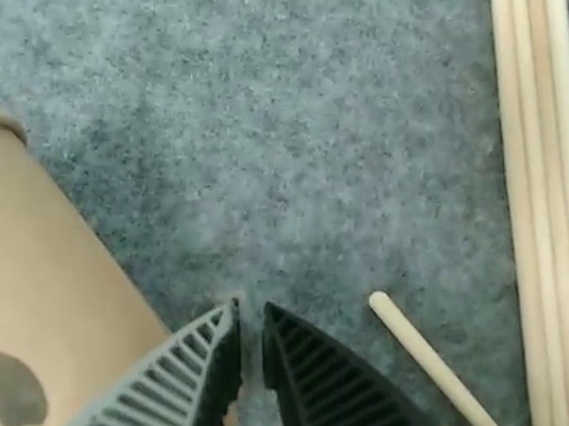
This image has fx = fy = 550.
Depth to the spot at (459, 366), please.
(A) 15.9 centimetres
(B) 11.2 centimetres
A
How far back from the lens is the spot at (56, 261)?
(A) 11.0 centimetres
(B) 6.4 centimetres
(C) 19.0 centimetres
A
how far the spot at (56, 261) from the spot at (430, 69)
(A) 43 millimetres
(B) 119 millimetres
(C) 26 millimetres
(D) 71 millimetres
B
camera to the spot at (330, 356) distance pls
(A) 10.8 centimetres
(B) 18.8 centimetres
A
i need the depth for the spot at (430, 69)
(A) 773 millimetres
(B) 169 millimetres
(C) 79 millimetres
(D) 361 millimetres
B
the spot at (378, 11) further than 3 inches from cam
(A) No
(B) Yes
B
